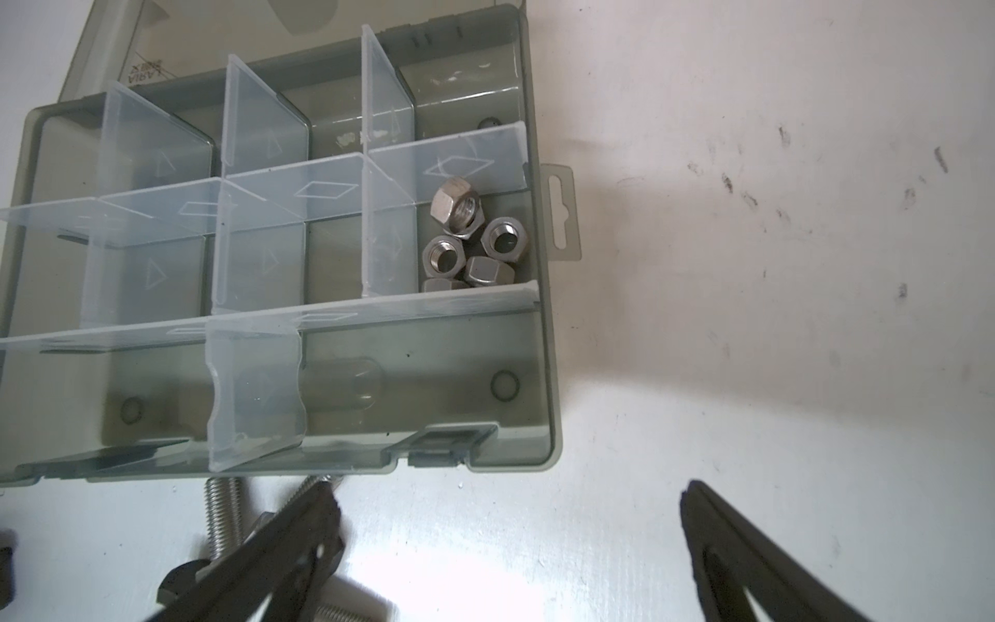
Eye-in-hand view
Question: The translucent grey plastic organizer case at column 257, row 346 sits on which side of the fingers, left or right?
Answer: Left, no doubt.

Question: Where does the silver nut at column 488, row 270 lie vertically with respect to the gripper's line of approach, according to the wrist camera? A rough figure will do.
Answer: I'd say 1 inch up.

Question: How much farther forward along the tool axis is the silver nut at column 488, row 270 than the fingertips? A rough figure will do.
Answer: The silver nut at column 488, row 270 is 4 inches ahead.

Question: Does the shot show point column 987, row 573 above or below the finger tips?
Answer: Point column 987, row 573 appears below the finger tips in the shot.

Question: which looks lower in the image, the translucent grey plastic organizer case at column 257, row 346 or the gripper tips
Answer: In the image, the gripper tips appear lower than the translucent grey plastic organizer case at column 257, row 346.

